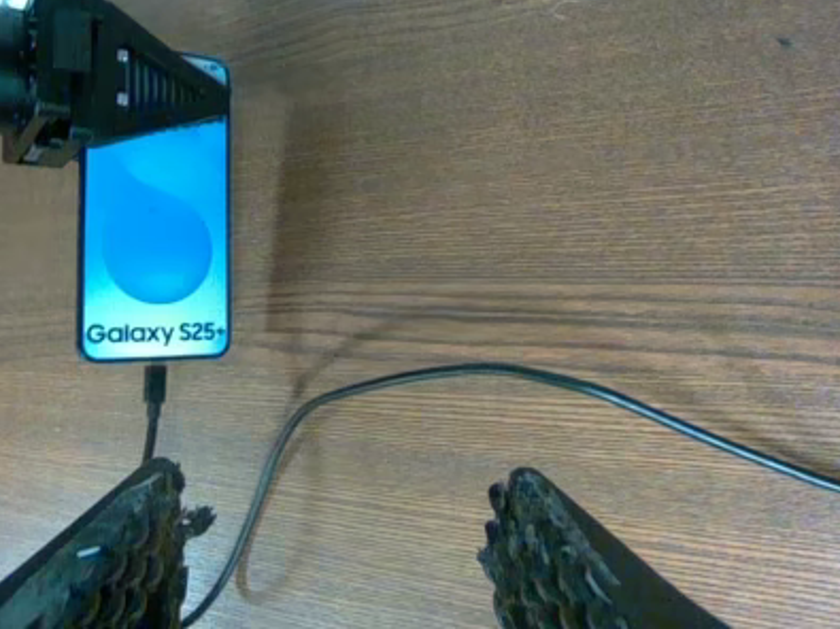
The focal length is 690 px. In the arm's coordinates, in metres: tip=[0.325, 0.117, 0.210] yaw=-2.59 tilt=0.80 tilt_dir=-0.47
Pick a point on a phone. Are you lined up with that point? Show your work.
Phone: at (156, 175)
Where the gripper would land, going straight down: (600, 437)
Gap right in the image ≈ -0.190 m
Gap up in the image ≈ 0.121 m
Image right, in the arm's axes = (cos(yaw), sin(yaw)) = (cos(-2.59), sin(-2.59)) = (-0.852, -0.524)
Image up, in the arm's axes = (-sin(yaw), cos(yaw)) = (0.524, -0.852)
Move = gap right × image right + gap up × image up = -0.190 × (-0.852, -0.524) + 0.121 × (0.524, -0.852) = (0.225, -0.004) m
Target = tip + move = (0.325, 0.117) + (0.225, -0.004) = (0.550, 0.113) m
Distance to move = √(0.225² + (-0.004)²) = 0.225 m
Lined up (within 0.02 m)? 0.225 ≥ 0.02, so no
